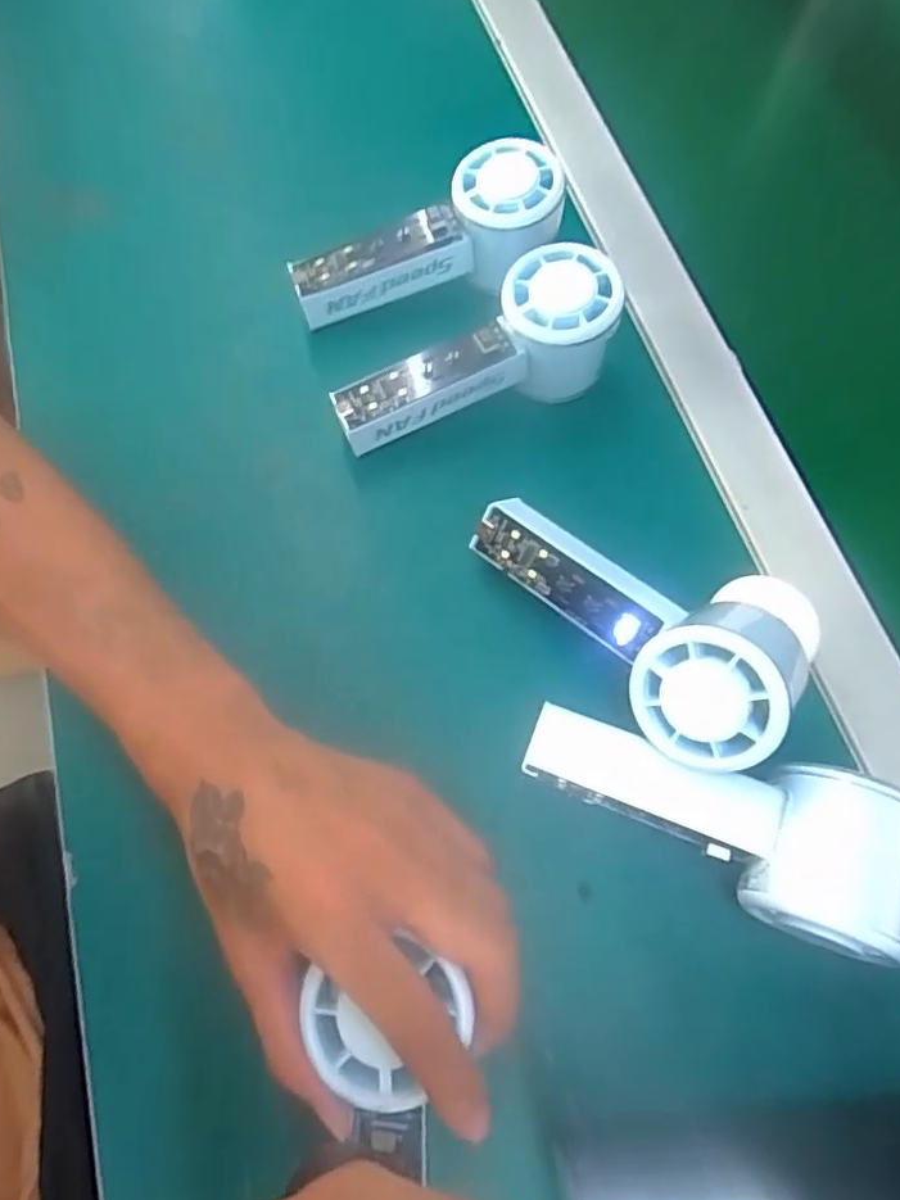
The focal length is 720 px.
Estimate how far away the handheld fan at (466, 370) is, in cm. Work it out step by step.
Edge pixels: (355, 457), (616, 270)
Actual size ≈ 16.5 cm
Size in the image = √((616 - 355)² + (457 - 270)²) = 321 px
Distance = focal length · actual size / size in the image = 720 · 16.5 / 321 = 37.0 cm
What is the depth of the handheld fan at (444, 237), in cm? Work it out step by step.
Edge pixels: (307, 328), (562, 169)
Actual size ≈ 16.8 cm
Size in the image = √((562 - 307)² + (328 - 169)²) = 301 px
Distance = focal length · actual size / size in the image = 720 · 16.8 / 301 = 40.2 cm
